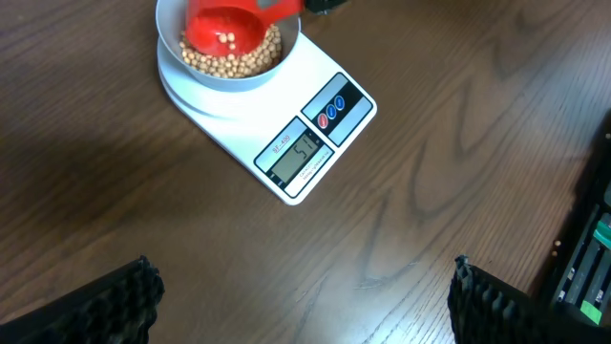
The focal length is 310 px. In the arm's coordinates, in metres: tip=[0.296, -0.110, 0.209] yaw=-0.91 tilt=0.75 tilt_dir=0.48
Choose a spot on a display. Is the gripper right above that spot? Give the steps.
Display: pixel (304, 148)
Spot straight below the gripper: (268, 266)
Error right in the image ≈ 0.030 m
Error up in the image ≈ 0.116 m
Image right, in the arm's axes = (cos(yaw), sin(yaw)) = (cos(-0.91), sin(-0.91)) = (0.614, -0.790)
Image up, in the arm's axes = (-sin(yaw), cos(yaw)) = (0.790, 0.614)
Move = error right × image right + error up × image up = 0.030 × (0.614, -0.790) + 0.116 × (0.790, 0.614) = (0.110, 0.048) m
New position = tip + move = (0.296, -0.110) + (0.110, 0.048) = (0.406, -0.062) m
Length of the move = √(0.110² + 0.048²) = 0.120 m
Lined up (within 0.02 m)? 0.120 ≥ 0.02, so no
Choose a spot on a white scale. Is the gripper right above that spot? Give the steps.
White scale: pixel (284, 125)
Spot straight below the gripper: (268, 266)
Error right in the image ≈ 0.009 m
Error up in the image ≈ 0.137 m
Image right, in the arm's axes = (cos(yaw), sin(yaw)) = (cos(-0.91), sin(-0.91)) = (0.614, -0.790)
Image up, in the arm's axes = (-sin(yaw), cos(yaw)) = (0.790, 0.614)
Move = error right × image right + error up × image up = 0.009 × (0.614, -0.790) + 0.137 × (0.790, 0.614) = (0.114, 0.077) m
New position = tip + move = (0.296, -0.110) + (0.114, 0.077) = (0.410, -0.033) m
Length of the move = √(0.114² + 0.077²) = 0.138 m
Lined up (within 0.02 m)? 0.138 ≥ 0.02, so no
